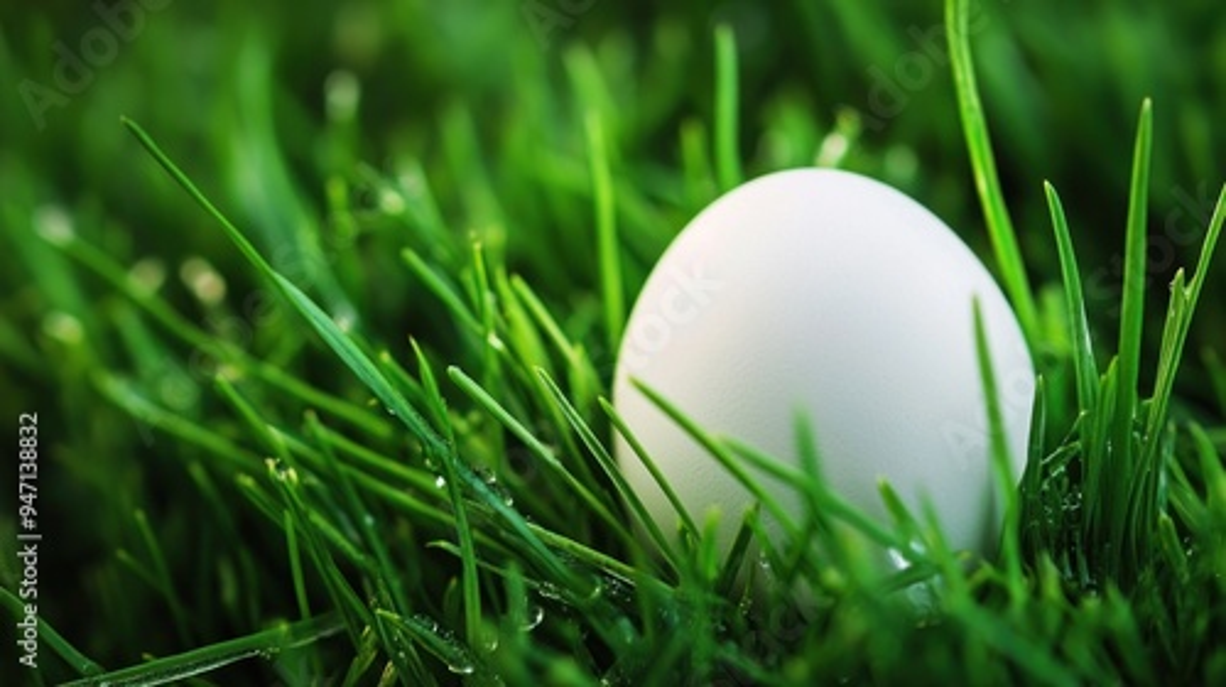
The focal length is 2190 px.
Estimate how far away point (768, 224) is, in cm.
25.1
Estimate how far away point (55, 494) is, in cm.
32.4
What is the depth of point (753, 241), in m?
0.250
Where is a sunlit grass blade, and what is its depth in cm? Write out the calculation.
Location: (1134, 288)
Edge pixels: (1124, 469), (1148, 101)
Span in pixels = √((1148 - 1124)² + (469 - 101)²) = 369 px
Physical span ≈ 4.0 cm
Depth = focal length × physical span / span in pixels = 2190 × 4.0 / 369 = 23.7 cm
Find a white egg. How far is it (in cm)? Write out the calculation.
Location: (825, 356)
Edge pixels: (633, 317), (1031, 396)
Span in pixels = √((1031 - 633)² + (396 - 317)²) = 406 px
Physical span ≈ 4.5 cm
Depth = focal length × physical span / span in pixels = 2190 × 4.5 / 406 = 24.3 cm
